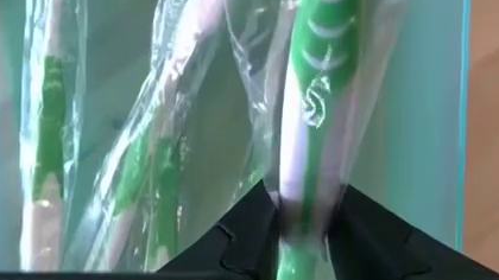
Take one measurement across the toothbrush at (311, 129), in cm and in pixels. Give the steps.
Real size ≈ 1.4 cm
Edge pixels: (281, 126), (348, 133)
Apparent size = √((348 - 281)² + (133 - 126)²) = 67 px
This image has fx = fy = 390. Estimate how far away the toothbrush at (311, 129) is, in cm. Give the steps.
Distance from the camera = focal length × real size / apparent size = 390 × 1.4 / 67 = 8.1 cm
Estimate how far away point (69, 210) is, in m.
0.160
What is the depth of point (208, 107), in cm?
15.9
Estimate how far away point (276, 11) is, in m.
0.154
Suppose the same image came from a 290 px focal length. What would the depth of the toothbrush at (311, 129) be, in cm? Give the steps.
Distance from the camera = focal length × real size / apparent size = 290 × 1.4 / 67 = 6.1 cm
